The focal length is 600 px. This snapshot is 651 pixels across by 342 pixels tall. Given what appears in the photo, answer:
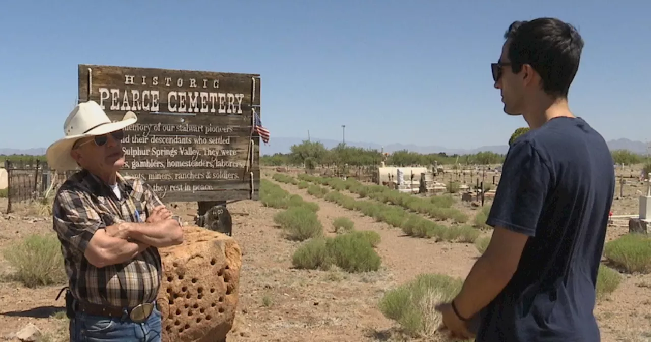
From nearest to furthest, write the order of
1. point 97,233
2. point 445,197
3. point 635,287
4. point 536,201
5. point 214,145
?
point 536,201 → point 97,233 → point 214,145 → point 635,287 → point 445,197

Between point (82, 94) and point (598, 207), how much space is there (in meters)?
5.50

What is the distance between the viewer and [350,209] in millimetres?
25219

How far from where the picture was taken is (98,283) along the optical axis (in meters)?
2.83

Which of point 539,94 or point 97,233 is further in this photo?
point 97,233

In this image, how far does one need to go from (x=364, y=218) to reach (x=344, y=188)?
54.7 feet

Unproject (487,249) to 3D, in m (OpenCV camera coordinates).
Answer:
(0.51, 0.25, 1.90)

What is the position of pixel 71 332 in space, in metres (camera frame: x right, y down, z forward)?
(-1.27, 0.81, 3.01)

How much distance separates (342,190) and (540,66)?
36209mm

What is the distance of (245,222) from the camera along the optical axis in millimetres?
17750

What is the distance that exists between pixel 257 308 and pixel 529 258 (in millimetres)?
5730

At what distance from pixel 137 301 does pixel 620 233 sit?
49.2 feet

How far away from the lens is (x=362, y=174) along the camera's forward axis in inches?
2106

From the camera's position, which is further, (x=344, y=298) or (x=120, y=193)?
(x=344, y=298)

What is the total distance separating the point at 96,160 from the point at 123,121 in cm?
32

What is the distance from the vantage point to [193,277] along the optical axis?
16.6 feet

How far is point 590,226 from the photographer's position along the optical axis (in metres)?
1.96

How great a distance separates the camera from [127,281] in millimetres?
2879

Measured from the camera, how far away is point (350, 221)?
17.9 meters

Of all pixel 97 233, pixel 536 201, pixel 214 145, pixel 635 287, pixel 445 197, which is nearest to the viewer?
pixel 536 201

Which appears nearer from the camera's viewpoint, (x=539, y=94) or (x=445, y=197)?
(x=539, y=94)

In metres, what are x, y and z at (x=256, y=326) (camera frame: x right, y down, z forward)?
(-0.76, 1.69, 6.54)

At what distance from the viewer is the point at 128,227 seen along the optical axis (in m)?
2.86
